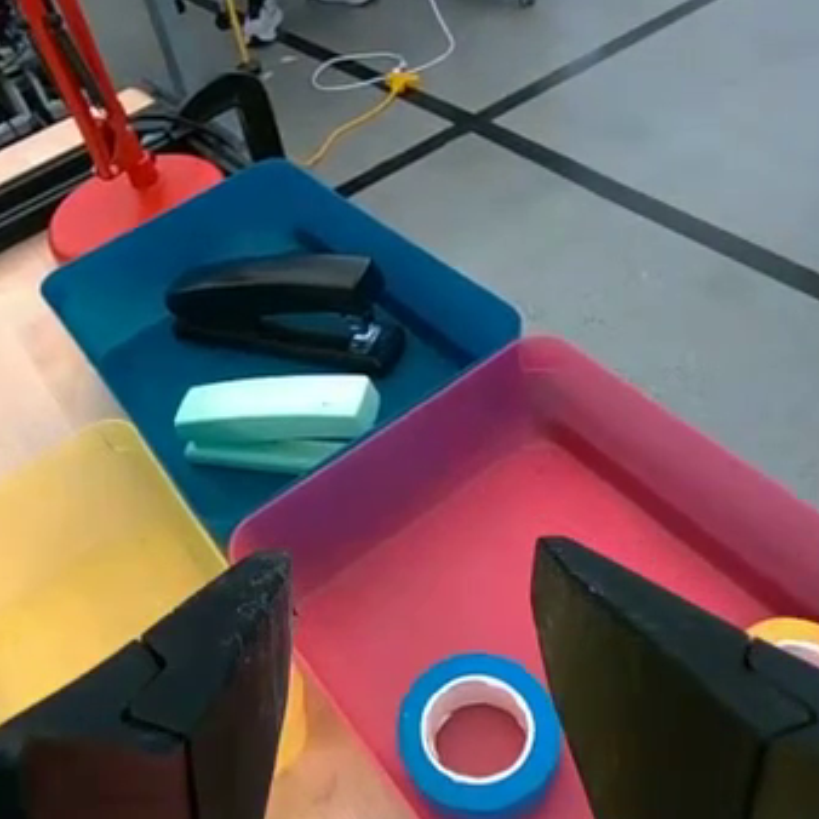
### If the robot collected items in top-down order as shown in the photo, which of the blue tape roll at [473, 677] or the black stapler at [287, 306] would be collected later?
the blue tape roll

### Suppose a sheet of paper hides the photo's left half. Would most of the pink bin at [539, 454] be hidden?
no

### Would a stick that only spans the distance from the camera to the black stapler at [287, 306] be long enough to touch the blue tape roll at [473, 677] from the camera?
yes

